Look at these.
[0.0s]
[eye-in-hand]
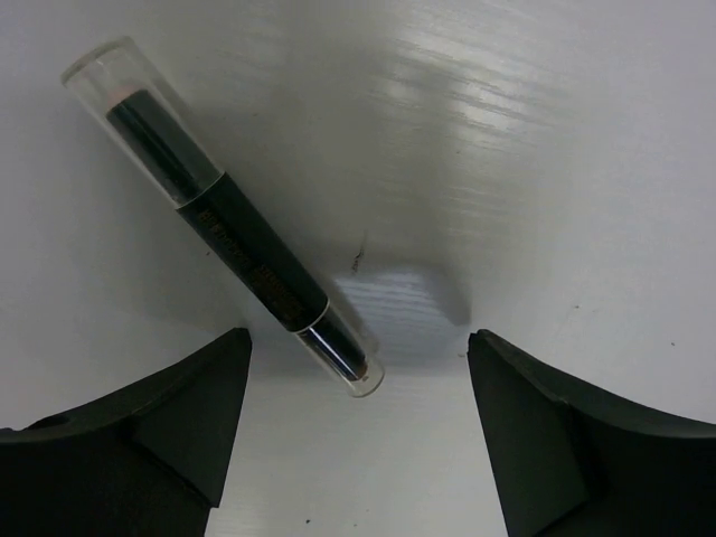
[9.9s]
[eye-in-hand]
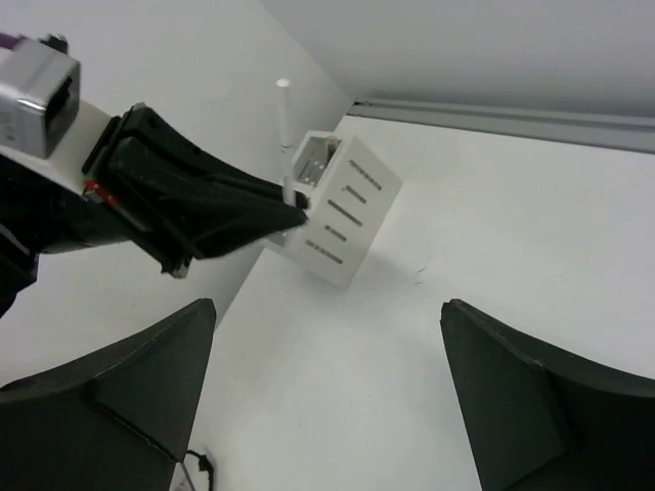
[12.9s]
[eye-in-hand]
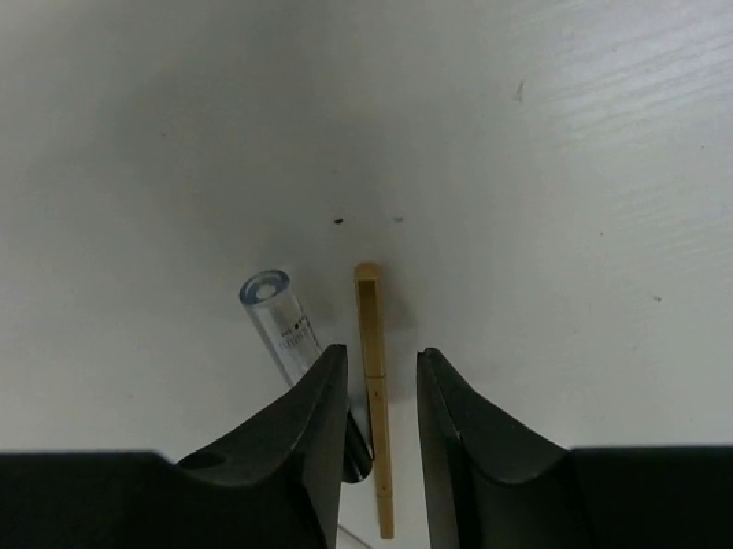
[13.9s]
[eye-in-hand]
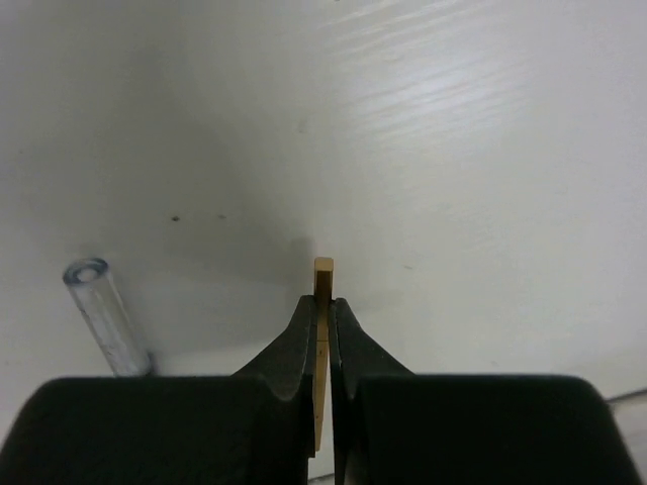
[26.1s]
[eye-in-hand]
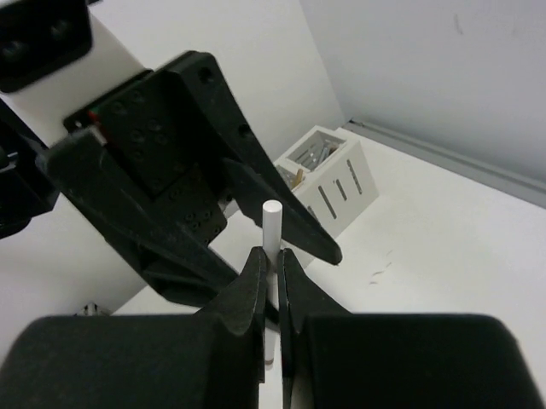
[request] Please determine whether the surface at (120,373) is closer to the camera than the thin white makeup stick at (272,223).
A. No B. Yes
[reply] B.
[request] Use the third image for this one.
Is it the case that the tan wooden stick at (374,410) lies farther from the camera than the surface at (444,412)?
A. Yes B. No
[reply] A.
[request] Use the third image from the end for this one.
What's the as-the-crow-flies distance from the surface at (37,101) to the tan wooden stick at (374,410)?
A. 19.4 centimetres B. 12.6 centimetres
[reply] B.
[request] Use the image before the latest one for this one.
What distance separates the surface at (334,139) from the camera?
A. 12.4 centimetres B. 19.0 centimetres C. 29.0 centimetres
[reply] A.
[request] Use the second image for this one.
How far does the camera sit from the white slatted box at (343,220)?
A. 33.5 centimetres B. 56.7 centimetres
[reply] B.
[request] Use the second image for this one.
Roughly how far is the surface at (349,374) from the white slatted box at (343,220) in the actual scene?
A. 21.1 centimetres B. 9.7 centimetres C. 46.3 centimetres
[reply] A.
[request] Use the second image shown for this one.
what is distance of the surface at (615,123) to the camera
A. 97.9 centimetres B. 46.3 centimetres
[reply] B.
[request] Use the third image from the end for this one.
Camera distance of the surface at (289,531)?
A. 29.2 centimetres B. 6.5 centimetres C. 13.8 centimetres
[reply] B.
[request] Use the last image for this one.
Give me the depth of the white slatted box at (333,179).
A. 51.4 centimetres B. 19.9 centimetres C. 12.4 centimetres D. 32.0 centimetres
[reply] A.
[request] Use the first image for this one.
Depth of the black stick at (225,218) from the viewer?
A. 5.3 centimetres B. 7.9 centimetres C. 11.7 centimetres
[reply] C.
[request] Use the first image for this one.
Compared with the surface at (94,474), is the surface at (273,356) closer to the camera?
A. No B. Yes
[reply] A.
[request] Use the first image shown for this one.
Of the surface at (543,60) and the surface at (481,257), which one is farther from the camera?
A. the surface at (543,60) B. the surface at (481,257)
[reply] B.
